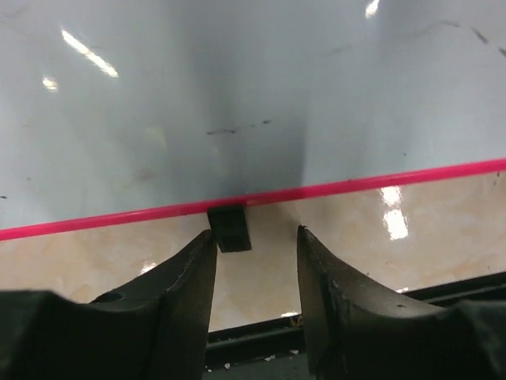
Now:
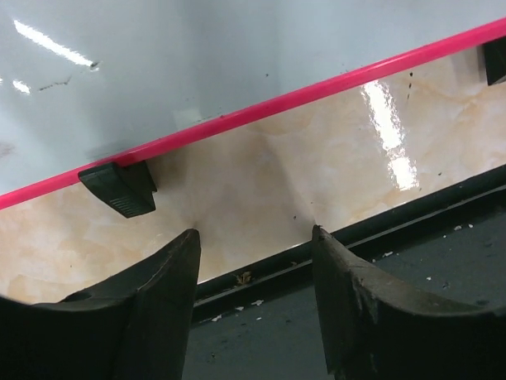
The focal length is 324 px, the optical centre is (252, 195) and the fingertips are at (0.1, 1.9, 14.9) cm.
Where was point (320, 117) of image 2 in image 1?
[413, 190]
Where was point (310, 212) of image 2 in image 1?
[383, 271]
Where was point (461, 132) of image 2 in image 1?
out of view
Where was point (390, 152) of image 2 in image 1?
[468, 230]
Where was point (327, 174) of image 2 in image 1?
[407, 239]
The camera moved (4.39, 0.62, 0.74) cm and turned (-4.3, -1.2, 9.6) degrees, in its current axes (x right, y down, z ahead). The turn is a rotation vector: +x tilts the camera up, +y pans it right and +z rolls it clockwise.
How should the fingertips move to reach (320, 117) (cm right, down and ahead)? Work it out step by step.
Match in image 1: (413, 190)
Lens distortion: small
Corrected for the turn = (413, 190) rotated by (4.3, 1.2, -9.6) degrees = (418, 138)
Parallax in x = 418 - 320 = 98 px
Pixels from centre = 418 - 252 = 166 px
Depth = (focal length × move right - pixels from centre × move ahead) / parallax = (324 × 4.39 - 166 × 0.74) / 98 = (1422.36 - 122.84) / 98 = 1299.52 / 98 = 13.3 cm
Right of the camera = (x - centre x) × depth / focal length = (320 - 252) × 13.3 / 324 = 2.8 cm
Down from the camera = (y - centre y) × depth / focal length = (117 - 195) × 13.3 / 324 = -3.2 cm
From the fingertips = (right, down, depth) - fingertips = (2.8, -3.2, 13.3) - (0.1, 1.9, 14.9) = (2.7, -5.1, -1.6) cm
Would closing now pinch that exact spot? no
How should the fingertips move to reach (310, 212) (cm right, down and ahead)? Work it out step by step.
Match in image 1: (383, 271)
Lens distortion: small
Corrected for the turn = (383, 271) rotated by (4.3, 1.2, -9.6) degrees = (398, 223)
Parallax in x = 398 - 310 = 88 px
Pixels from centre = 398 - 252 = 146 px
Depth = (focal length × move right - pixels from centre × move ahead) / parallax = (324 × 4.39 - 146 × 0.74) / 88 = (1422.36 - 108.04) / 88 = 1314.32 / 88 = 14.9 cm
Right of the camera = (x - centre x) × depth / focal length = (310 - 252) × 14.9 / 324 = 2.7 cm
Down from the camera = (y - centre y) × depth / focal length = (212 - 195) × 14.9 / 324 = 0.8 cm
From the fingertips = (right, down, depth) - fingertips = (2.7, 0.8, 14.9) - (0.1, 1.9, 14.9) = (2.6, -1.1, 0.0) cm
Would closing now pinch that exact spot? maybe
